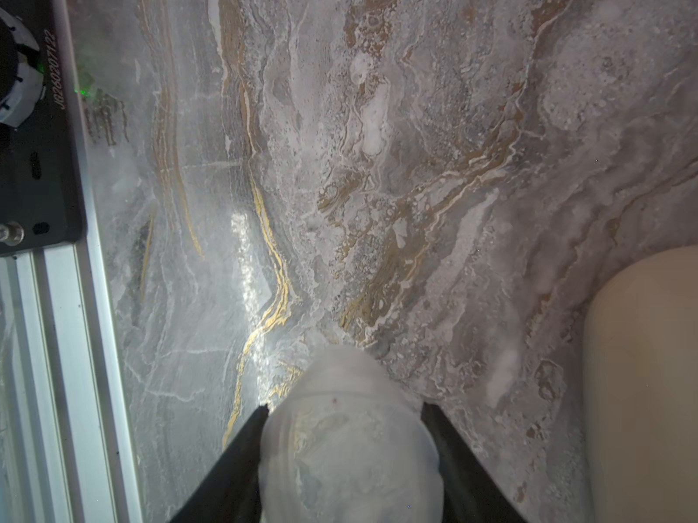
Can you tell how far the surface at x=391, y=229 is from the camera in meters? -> 0.170
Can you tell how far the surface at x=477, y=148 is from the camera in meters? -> 0.167
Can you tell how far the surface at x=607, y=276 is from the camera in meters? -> 0.165
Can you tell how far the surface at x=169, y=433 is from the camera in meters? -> 0.181
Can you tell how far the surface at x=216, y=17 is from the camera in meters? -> 0.172
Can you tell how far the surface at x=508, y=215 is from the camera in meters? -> 0.167
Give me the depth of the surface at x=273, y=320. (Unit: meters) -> 0.175
